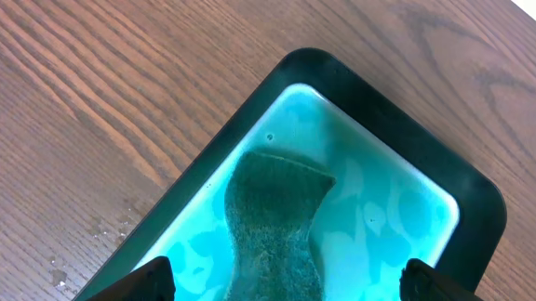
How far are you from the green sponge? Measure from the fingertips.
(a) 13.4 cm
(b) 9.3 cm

(b) 9.3 cm

